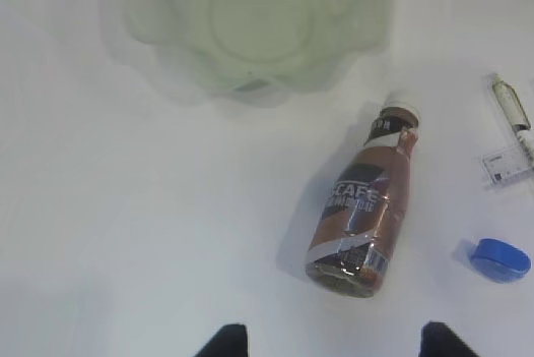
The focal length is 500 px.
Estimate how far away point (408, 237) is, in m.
0.406
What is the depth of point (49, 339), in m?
0.358
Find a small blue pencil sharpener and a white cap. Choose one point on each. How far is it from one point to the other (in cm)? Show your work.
Small blue pencil sharpener: at (504, 263), depth ≈ 36.9 cm
White cap: at (400, 99), depth ≈ 39.9 cm
Gap across the image ≈ 14.7 cm
Depth gap = 39.9 − 36.9 = 3.0 cm
Straight-line distance = √(gap across the image² + depth gap²) = √(14.7² + 3.0²) = 15.0 cm
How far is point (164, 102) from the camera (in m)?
0.421
